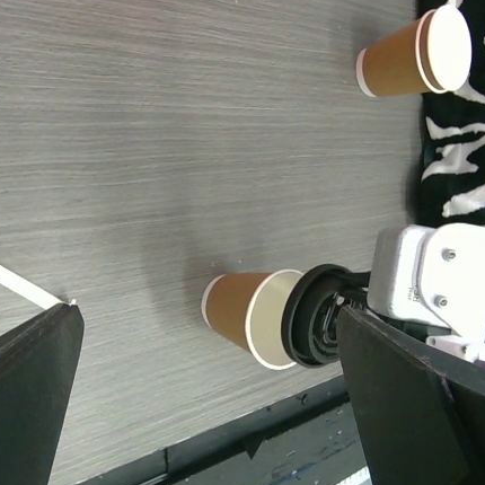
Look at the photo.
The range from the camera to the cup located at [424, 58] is 47 cm.
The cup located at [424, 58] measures 7 cm across.
